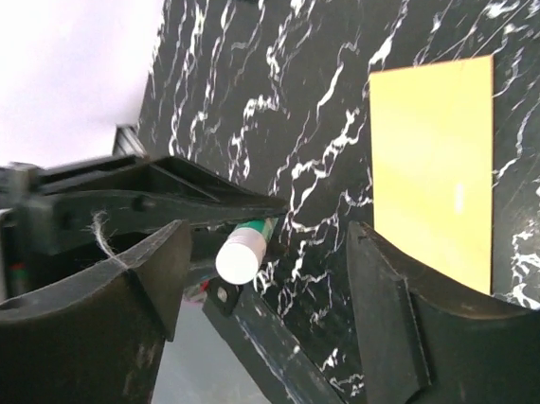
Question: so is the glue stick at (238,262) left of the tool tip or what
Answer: Yes

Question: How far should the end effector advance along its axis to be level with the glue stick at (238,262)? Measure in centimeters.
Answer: 1.3 cm

